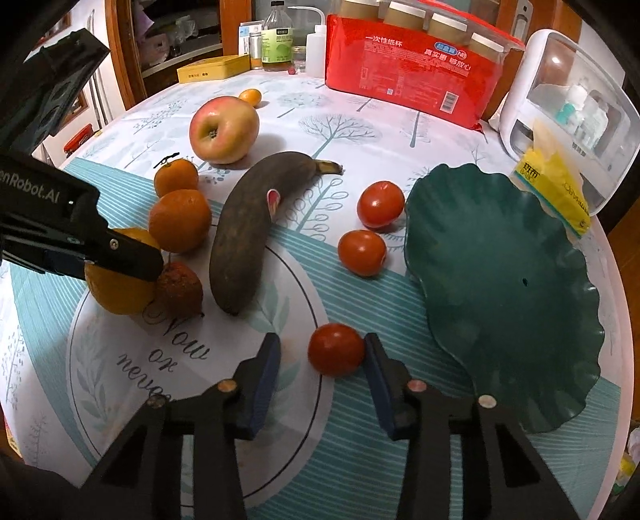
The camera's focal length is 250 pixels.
Q1. How far does the point at (513, 159) lie from the point of view of this shot? I need it in millimeters.
A1. Roughly 290 mm

Q2. For the point at (359, 225) and the point at (275, 481), which is farther from the camera?
A2. The point at (359, 225)

Q3. What's the straight distance from the point at (512, 301) over to the point at (388, 284)? I need it in millimeters.
A3. Roughly 103 mm

Q4. Say which is nearer to the lens: the point at (512, 301) or the point at (330, 405).
A4. The point at (330, 405)

